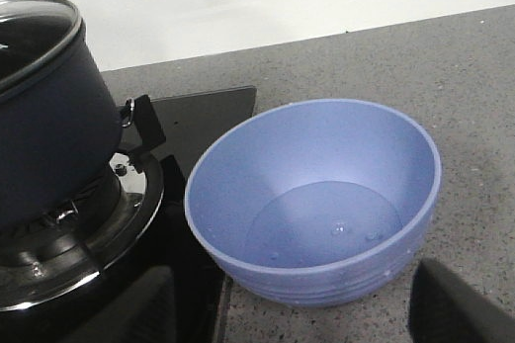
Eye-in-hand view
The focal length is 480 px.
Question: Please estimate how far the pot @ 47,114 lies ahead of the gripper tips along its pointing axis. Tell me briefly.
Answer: Still 17.6 centimeters.

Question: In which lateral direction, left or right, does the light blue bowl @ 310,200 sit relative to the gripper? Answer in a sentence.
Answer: The answer is right.

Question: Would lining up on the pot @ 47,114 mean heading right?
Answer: No.

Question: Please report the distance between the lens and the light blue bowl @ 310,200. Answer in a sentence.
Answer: I'd estimate 35.2 centimeters.

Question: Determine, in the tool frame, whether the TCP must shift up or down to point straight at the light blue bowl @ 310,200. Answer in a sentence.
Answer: Go down.

